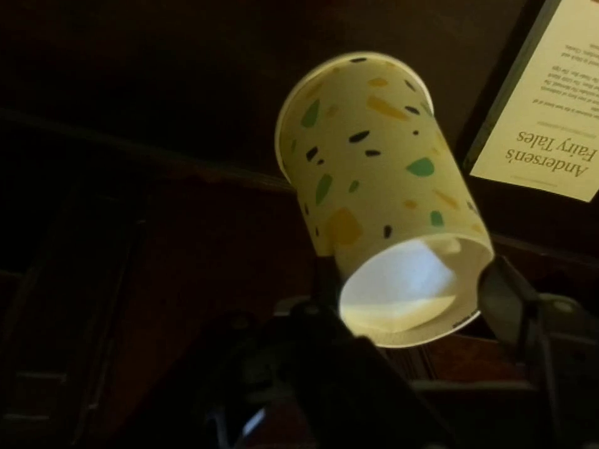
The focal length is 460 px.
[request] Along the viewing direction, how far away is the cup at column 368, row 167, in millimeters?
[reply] 165 millimeters, roughly.
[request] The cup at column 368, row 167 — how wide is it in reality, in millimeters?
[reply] Maybe 61 millimeters.
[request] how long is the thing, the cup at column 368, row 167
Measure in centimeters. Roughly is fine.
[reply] I'd put the cup at column 368, row 167 at 13 centimeters.
